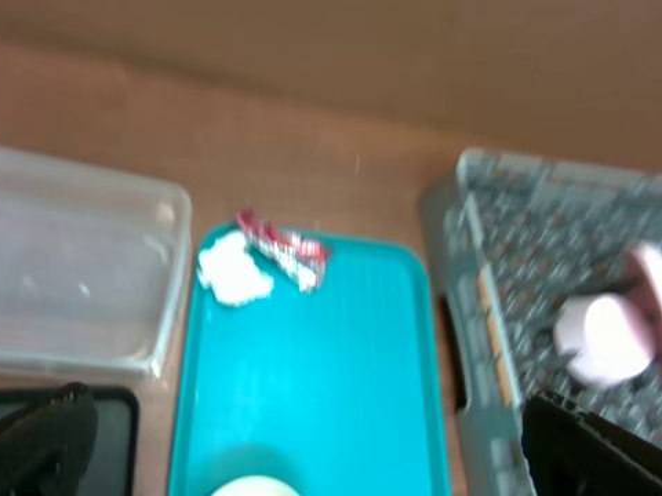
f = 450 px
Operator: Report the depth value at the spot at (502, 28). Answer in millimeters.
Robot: 592mm
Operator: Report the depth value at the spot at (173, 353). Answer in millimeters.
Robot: 481mm
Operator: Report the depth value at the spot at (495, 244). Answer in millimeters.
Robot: 673mm
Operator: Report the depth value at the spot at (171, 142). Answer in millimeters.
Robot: 591mm
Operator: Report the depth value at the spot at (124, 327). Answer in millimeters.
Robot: 475mm
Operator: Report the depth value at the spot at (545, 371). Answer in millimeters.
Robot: 605mm
